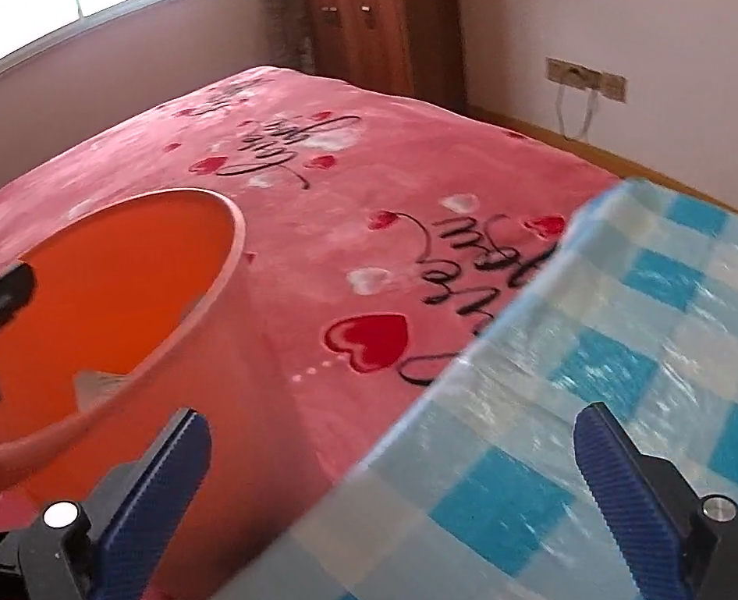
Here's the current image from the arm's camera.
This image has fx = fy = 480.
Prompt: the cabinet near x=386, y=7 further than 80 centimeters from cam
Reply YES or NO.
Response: YES

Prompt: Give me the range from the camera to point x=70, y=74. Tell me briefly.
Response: Roughly 199.3 centimeters.

